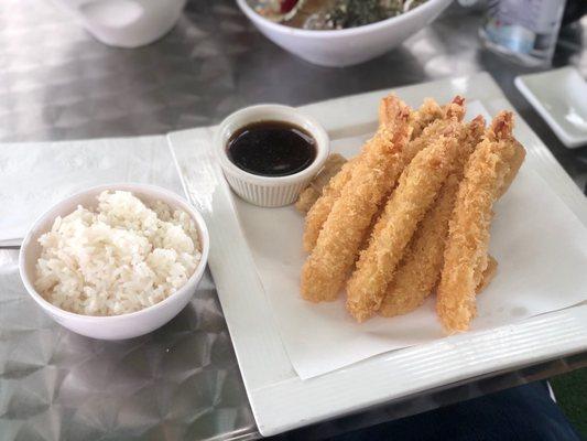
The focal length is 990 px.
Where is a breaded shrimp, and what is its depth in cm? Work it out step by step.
Pixel: (474, 224)
Endpoints: (447, 330), (502, 111)
Span in the image = √((502 - 447)² + (330 - 111)²) = 226 px
Real span ≈ 13.6 cm
Distance from the camera = focal length × real span / span in the image = 990 × 13.6 / 226 = 59.6 cm
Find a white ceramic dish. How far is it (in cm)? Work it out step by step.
Pixel: (122, 320)
Endpoints: (19, 267), (202, 271)
Span in the image = √((202 - 19)² + (271 - 267)²) = 183 px
Real span ≈ 10.4 cm
Distance from the camera = focal length × real span / span in the image = 990 × 10.4 / 183 = 56.3 cm
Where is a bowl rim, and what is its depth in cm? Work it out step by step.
Pixel: (129, 189)
Endpoints: (21, 277), (204, 224)
Span in the image = √((204 - 21)² + (277 - 224)²) = 191 px
Real span ≈ 11.6 cm
Distance from the camera = focal length × real span / span in the image = 990 × 11.6 / 191 = 60.1 cm
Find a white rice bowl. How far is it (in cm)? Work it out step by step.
Pixel: (116, 255)
Endpoints: (36, 275), (197, 237)
Span in the image = √((197 - 36)² + (275 - 237)²) = 165 px
Real span ≈ 9.5 cm
Distance from the camera = focal length × real span / span in the image = 990 × 9.5 / 165 = 57.0 cm
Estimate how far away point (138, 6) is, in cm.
76.3
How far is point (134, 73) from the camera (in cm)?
80.8
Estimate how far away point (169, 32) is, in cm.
85.1
